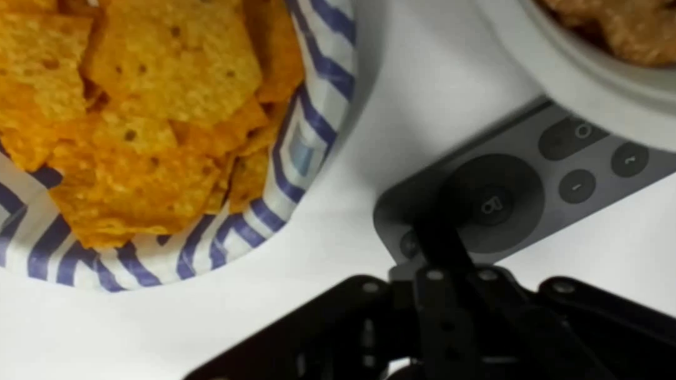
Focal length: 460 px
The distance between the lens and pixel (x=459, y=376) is 0.079m.
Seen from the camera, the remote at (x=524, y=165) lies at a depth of 0.159m.
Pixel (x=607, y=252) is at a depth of 0.177m.
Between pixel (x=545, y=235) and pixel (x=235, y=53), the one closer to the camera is pixel (x=235, y=53).
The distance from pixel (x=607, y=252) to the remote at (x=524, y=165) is 0.056m.
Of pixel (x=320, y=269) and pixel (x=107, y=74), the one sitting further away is pixel (x=320, y=269).
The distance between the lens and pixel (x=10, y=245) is 0.140m.
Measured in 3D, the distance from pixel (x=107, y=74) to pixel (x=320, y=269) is 0.100m.
